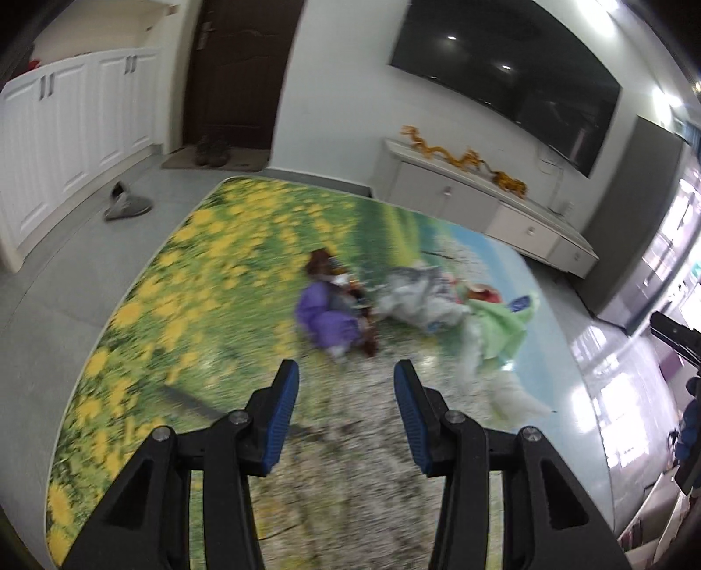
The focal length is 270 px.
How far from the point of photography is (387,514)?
13.4 centimetres

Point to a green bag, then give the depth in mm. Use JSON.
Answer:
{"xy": [500, 329], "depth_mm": 238}

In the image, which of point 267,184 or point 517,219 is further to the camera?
point 517,219

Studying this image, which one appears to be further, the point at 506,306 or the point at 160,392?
the point at 506,306

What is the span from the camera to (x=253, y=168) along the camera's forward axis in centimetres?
154.9

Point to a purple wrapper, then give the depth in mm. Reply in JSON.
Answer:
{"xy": [326, 313], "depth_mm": 208}

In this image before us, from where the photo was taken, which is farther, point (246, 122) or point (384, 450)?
point (246, 122)

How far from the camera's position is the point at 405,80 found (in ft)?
3.362

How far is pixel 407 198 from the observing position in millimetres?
1222

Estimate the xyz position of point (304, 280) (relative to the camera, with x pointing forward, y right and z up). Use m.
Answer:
(0.271, -0.043, 0.016)

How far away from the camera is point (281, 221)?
0.338 m

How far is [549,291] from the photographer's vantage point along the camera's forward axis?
1451 mm

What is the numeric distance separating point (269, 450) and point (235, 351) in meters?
0.145

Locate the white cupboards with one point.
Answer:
(65, 131)

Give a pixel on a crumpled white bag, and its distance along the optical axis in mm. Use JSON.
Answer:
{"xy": [416, 297], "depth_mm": 229}

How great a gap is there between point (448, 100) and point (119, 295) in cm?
172.5

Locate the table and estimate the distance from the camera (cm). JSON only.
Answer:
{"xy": [183, 280], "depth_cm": 23.1}

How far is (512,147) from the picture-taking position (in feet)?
3.978

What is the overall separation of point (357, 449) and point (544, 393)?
0.234 metres

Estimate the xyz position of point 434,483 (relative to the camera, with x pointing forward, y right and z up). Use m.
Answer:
(0.154, 0.064, -0.137)

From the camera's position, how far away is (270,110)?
159.8cm

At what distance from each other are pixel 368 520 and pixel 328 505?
0.093 ft

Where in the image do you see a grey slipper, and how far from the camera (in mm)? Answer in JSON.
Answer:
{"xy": [129, 206], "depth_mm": 934}
